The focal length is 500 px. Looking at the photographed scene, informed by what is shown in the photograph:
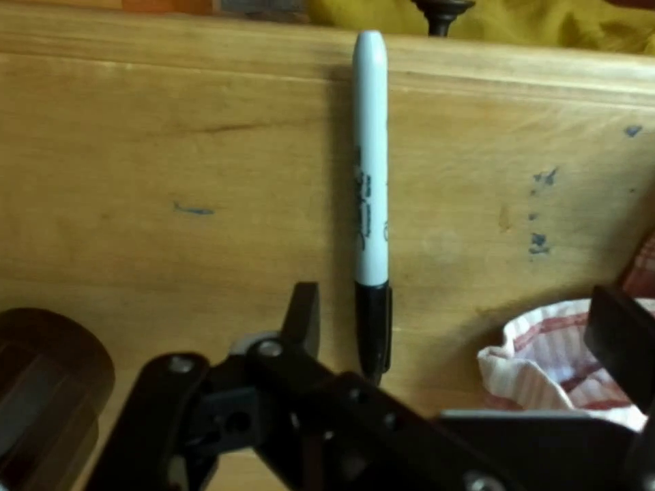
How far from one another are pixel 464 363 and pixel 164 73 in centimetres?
15.9

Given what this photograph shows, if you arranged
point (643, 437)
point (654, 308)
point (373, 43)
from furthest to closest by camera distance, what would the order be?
1. point (654, 308)
2. point (373, 43)
3. point (643, 437)

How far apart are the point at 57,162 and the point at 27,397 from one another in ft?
0.26

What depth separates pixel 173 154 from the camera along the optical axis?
0.581ft

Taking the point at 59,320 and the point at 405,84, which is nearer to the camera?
the point at 405,84

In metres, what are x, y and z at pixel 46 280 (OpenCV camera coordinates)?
(-0.109, 0.014, 0.202)

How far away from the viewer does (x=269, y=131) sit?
17.2 centimetres

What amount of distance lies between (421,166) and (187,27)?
0.09 meters

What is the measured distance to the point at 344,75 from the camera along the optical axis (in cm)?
16.3

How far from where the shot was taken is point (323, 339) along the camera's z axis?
0.677ft

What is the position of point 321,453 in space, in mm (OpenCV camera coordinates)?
(-1, 41, 98)

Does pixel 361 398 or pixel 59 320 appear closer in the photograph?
pixel 361 398

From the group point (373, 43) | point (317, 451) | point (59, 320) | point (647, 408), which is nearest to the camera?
point (317, 451)

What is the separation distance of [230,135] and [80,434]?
0.392 ft

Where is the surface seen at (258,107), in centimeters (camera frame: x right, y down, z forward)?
(-2.3, -4.6, 16.9)

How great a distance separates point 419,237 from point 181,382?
10.9 centimetres

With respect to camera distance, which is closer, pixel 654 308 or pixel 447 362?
pixel 654 308

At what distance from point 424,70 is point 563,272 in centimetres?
9.3

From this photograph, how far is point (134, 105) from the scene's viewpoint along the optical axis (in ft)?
0.56

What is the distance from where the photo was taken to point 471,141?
16.9 cm

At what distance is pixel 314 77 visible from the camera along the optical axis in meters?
0.16

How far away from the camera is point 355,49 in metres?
0.15

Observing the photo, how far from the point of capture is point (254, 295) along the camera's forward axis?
0.20 m
